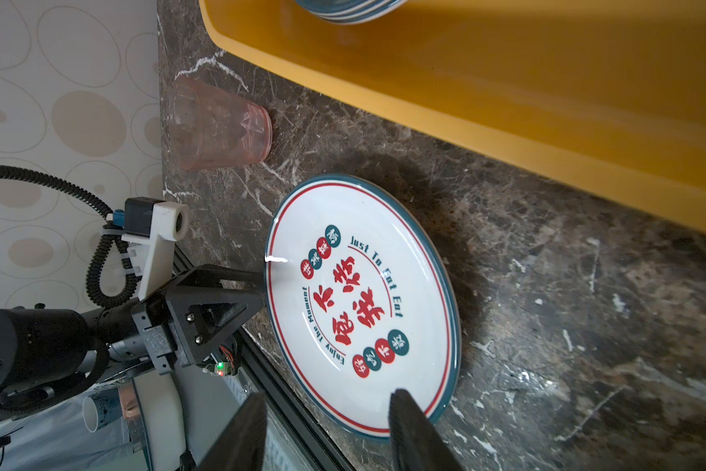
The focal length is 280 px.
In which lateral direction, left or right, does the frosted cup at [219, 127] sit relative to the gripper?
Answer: left
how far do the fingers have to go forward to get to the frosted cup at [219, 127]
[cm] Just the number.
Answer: 19.9
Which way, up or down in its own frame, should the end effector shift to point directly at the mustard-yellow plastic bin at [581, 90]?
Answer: up
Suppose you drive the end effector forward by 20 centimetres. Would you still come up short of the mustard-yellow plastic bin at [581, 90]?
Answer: no
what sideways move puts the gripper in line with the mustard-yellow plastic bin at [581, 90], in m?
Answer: 0.112 right
